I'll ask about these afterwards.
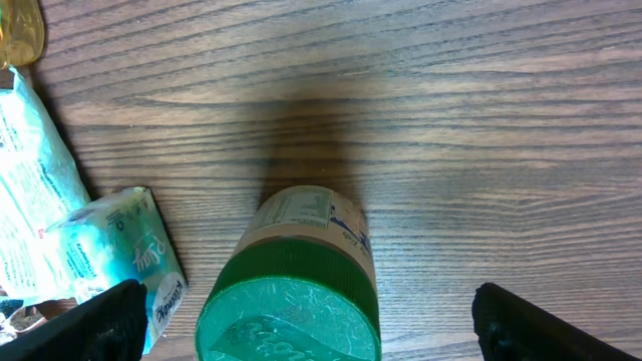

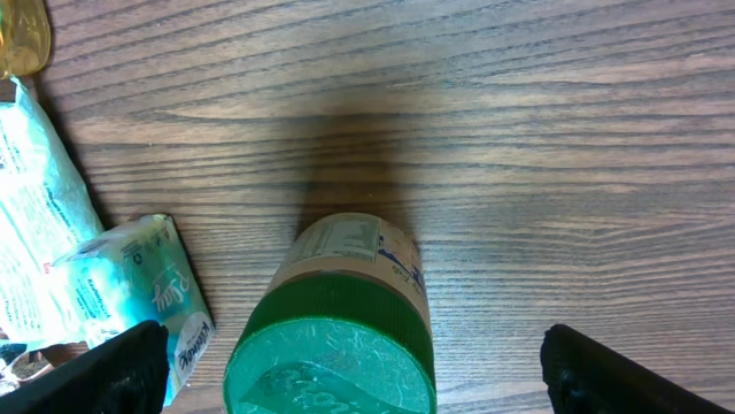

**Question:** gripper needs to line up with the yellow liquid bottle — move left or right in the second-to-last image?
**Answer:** left

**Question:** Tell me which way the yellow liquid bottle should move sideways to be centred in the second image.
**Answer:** right

